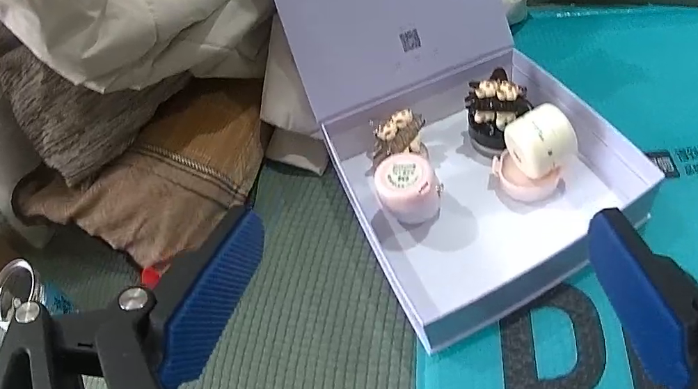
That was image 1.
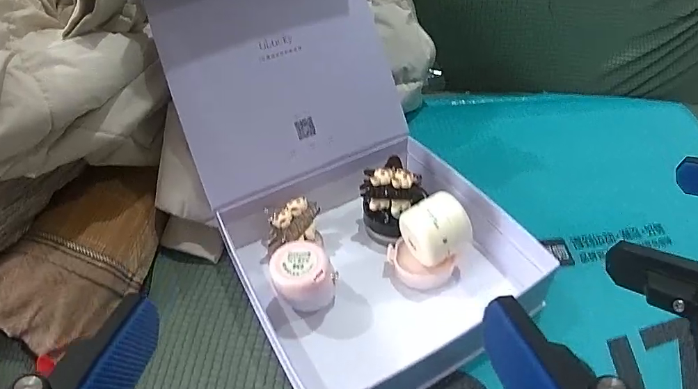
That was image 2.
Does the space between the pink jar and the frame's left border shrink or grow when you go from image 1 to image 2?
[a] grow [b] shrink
b
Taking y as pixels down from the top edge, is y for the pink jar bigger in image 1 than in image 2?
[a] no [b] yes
a
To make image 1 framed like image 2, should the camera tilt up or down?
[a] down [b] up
b
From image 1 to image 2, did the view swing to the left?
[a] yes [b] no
b
